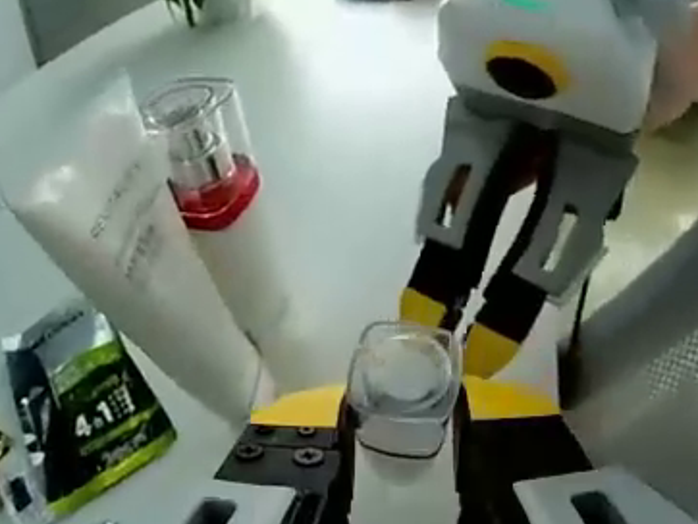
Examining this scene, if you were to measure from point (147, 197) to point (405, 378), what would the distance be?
9.6cm

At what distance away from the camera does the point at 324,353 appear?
0.250 m

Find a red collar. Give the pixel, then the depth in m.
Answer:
[216,205], 0.154 m

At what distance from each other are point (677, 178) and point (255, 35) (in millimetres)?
1843

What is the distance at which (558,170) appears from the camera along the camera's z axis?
13.8cm

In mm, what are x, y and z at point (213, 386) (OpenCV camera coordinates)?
(-60, 56, 167)

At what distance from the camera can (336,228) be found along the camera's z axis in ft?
1.053

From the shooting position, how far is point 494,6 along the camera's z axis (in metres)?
0.090

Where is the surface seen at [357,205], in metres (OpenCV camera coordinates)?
(0.007, -0.047, 0.336)

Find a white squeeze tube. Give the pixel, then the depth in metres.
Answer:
[141,264], 0.117 metres

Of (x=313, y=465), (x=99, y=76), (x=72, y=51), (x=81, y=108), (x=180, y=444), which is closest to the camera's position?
(x=313, y=465)

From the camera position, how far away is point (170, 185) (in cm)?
14.2

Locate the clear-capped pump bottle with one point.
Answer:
[402, 386]

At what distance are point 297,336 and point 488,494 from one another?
20.8 cm

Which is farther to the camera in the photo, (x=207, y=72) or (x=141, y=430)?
(x=207, y=72)

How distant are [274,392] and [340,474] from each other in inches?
6.65

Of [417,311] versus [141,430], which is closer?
[417,311]

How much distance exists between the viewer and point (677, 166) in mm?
1447

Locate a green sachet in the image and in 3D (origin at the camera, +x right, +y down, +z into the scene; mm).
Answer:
[81,407], at (-185, 107, 225)

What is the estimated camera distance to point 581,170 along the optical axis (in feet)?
0.435

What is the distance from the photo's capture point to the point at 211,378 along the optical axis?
16.2 cm

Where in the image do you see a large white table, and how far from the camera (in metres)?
(353, 137), 0.403 metres
